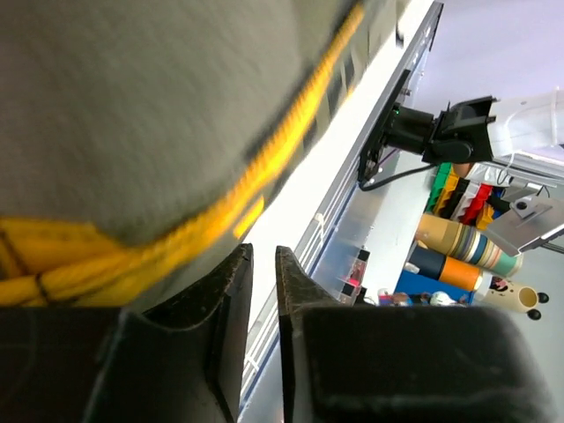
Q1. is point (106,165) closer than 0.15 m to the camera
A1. Yep

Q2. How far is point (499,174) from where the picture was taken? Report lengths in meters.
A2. Point (499,174) sits about 0.731 m away.

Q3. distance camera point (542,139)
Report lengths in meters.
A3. About 0.421 m from the camera.

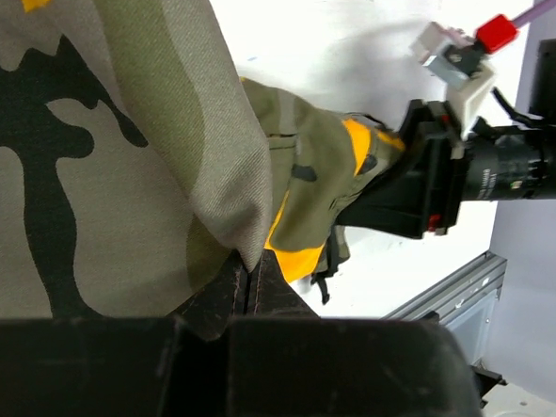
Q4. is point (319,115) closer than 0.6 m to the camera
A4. Yep

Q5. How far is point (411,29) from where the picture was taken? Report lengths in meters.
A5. Point (411,29) sits about 0.362 m away.

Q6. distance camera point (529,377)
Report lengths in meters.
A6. About 0.699 m from the camera.

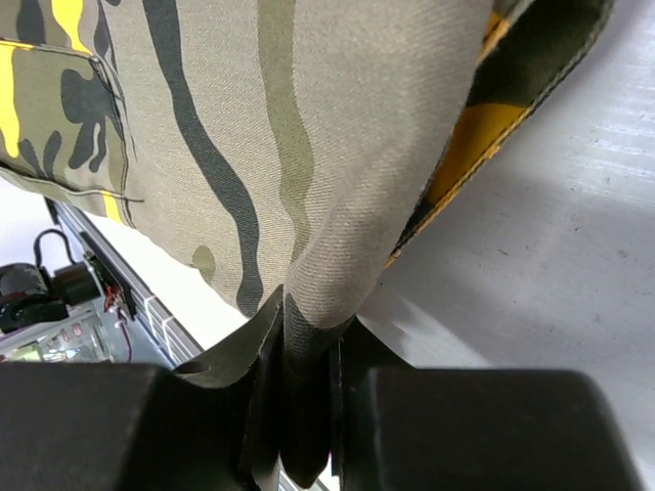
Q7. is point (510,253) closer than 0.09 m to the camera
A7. Nope

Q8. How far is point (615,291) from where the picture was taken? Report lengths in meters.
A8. Point (615,291) sits about 0.097 m away.

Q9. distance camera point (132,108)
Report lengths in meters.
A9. About 0.169 m from the camera.

